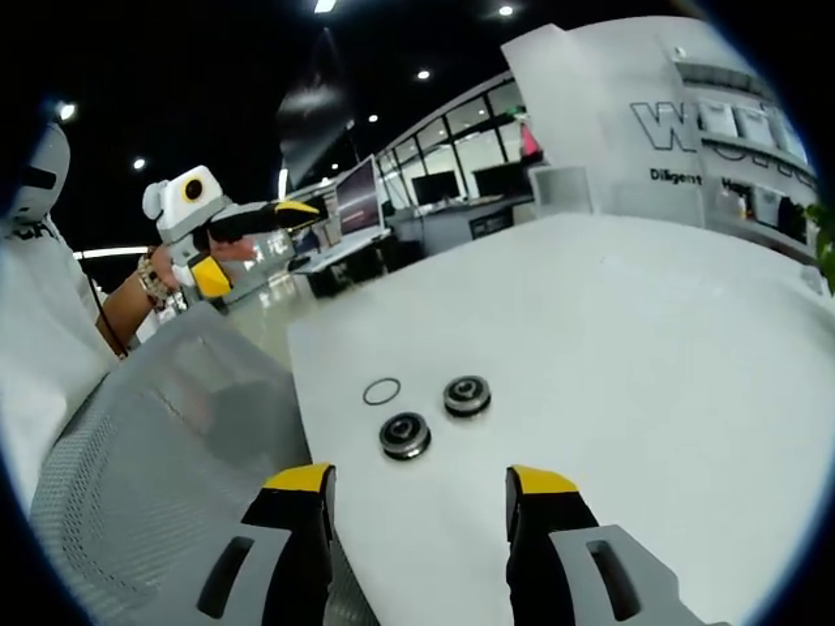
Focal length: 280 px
- Jaw opening for the wheel @ (406, 434)?
- About 4.2 cm.
- Distance of the wheel @ (406, 434) from the lens?
- About 21.0 cm.
